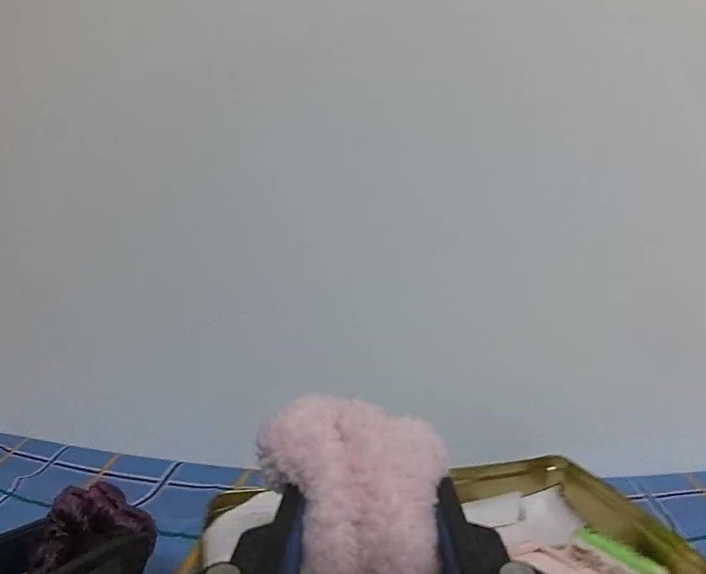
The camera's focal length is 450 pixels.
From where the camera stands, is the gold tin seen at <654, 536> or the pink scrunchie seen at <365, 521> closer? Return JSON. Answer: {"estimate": "pink scrunchie"}
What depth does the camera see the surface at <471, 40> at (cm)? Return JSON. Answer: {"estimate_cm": 34.9}
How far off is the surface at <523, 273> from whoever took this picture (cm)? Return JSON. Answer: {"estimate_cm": 36.5}
